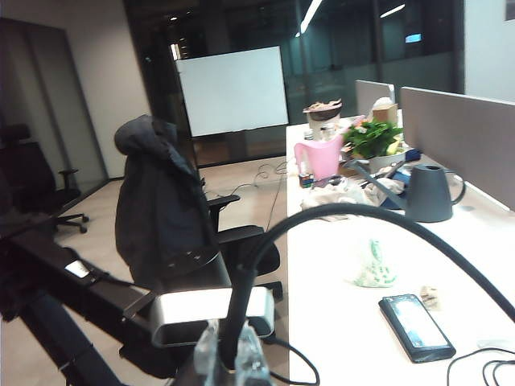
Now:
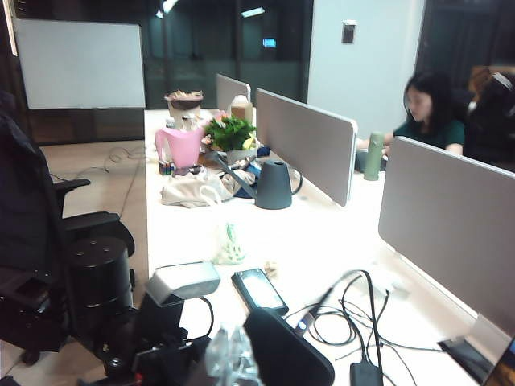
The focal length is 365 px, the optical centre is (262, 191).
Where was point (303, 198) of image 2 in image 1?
[468, 208]
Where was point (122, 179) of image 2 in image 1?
[270, 194]
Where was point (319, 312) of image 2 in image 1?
[500, 359]
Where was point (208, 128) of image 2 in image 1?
[346, 135]
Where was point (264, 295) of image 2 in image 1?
[421, 330]
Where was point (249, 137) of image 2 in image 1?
[395, 140]
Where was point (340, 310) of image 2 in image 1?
out of view
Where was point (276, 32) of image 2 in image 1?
[420, 26]
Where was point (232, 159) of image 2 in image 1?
[375, 167]
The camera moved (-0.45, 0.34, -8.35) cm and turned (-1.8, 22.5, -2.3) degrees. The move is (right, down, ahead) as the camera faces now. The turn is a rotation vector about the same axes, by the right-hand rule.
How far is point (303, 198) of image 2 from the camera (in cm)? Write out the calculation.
In image 1: (468, 208)
Lens distortion: small
With the camera's turn undone = (468, 208) rotated by (1.8, -22.5, 2.3) degrees = (306, 200)
Shift in x = 306 - 303 = 3 px, too small to triangulate
Estimated depth ≈ 149.7 cm
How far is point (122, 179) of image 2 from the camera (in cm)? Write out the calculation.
In image 1: (270, 194)
Lens distortion: small
With the camera's turn undone = (270, 194) rotated by (1.8, -22.5, 2.3) degrees = (120, 179)
Shift in x = 120 - 122 = -2 px, too small to triangulate
Estimated depth ≈ 365.0 cm
